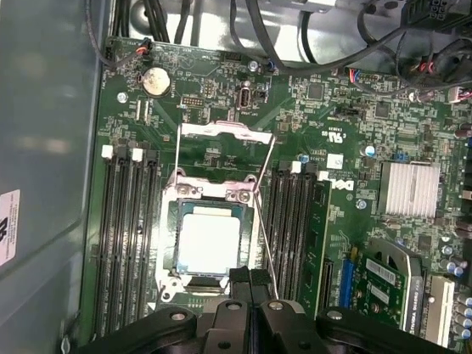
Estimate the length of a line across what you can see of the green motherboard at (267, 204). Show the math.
True size ≈ 30.0 cm
Edges: (91, 191), (455, 219)
Size in the image = √((455 - 91)² + (219 - 191)²) = 365 px
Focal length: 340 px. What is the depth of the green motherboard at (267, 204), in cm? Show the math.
Depth = focal length · true size / size in the image = 340 · 30.0 / 365 = 27.9 cm
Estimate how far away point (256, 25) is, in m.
0.200
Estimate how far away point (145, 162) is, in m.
0.240
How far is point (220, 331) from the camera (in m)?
0.096
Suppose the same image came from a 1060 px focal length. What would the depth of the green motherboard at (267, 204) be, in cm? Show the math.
Depth = focal length · true size / size in the image = 1060 · 30.0 / 365 = 87.1 cm
